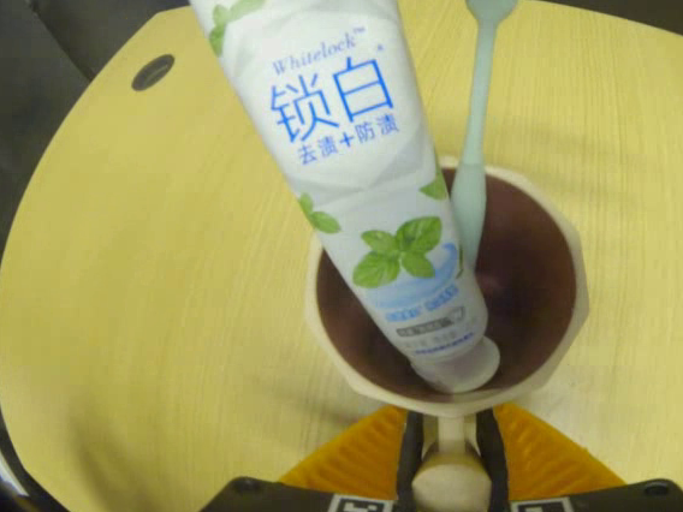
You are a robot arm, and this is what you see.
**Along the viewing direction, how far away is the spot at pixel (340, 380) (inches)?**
Approximately 7.0 in

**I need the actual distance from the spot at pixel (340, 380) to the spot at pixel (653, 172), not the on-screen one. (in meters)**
Approximately 0.213 m

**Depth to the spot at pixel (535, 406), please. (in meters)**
Approximately 0.150 m

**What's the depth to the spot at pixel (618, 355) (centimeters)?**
Approximately 14.5 cm

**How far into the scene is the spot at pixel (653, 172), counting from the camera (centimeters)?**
Approximately 16.8 cm

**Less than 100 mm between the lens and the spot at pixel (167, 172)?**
Nope

